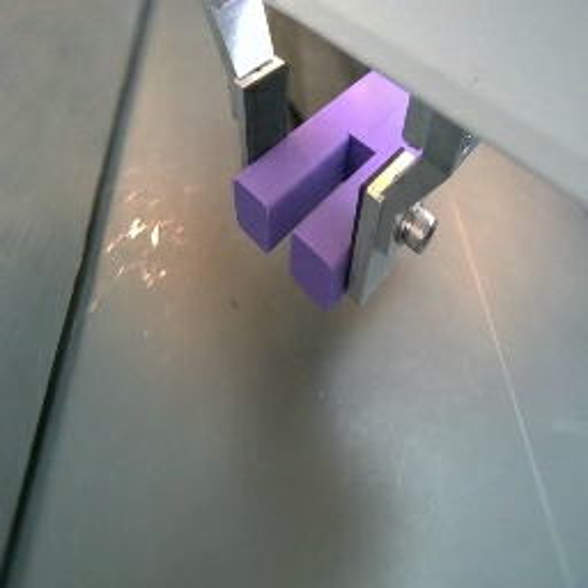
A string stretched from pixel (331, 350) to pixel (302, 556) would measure 3.2 in.
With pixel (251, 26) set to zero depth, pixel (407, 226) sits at -0.9 in.
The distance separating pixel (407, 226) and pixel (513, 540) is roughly 5.4 in.
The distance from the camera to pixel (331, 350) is 8.1 in.
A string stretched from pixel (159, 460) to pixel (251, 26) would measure 6.1 in.
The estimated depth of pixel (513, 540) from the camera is 6.6 in.
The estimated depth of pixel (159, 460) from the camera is 7.1 in.
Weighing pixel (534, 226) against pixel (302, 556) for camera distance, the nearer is pixel (302, 556).
